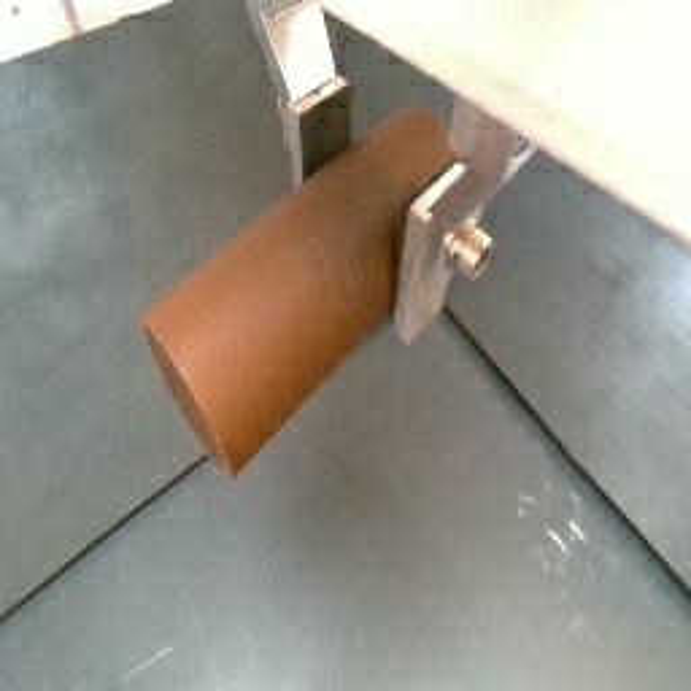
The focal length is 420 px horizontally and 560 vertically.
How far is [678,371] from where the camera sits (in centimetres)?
26.2

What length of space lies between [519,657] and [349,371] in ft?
0.591

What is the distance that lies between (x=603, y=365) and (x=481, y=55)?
0.888ft

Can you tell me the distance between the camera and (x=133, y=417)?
27.1cm

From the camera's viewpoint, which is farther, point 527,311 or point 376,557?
point 527,311

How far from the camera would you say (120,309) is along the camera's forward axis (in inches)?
10.30

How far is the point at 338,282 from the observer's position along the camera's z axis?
0.404 ft

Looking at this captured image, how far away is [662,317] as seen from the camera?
0.878 ft

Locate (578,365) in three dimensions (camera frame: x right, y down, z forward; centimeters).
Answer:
(16.9, 0.9, 29.4)

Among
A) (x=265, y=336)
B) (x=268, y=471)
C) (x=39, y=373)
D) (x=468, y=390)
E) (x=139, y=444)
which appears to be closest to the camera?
(x=265, y=336)

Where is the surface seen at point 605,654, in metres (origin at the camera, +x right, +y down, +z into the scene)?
(0.159, 0.136, 0.247)

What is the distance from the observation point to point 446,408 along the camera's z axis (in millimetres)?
320

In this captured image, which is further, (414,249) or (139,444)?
(139,444)

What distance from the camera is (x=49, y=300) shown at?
0.245 meters

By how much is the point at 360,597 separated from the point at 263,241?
0.201m

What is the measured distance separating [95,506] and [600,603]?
32.0 centimetres

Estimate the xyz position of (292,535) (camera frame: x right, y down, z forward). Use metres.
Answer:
(-0.029, 0.092, 0.278)

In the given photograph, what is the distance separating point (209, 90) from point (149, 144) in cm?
4.6

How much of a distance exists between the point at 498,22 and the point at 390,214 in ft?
0.211

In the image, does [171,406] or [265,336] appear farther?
[171,406]

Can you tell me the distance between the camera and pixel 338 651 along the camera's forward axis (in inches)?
9.75

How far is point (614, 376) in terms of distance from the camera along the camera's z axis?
0.924ft

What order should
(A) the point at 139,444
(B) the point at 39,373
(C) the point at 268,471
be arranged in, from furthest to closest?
(C) the point at 268,471 → (A) the point at 139,444 → (B) the point at 39,373
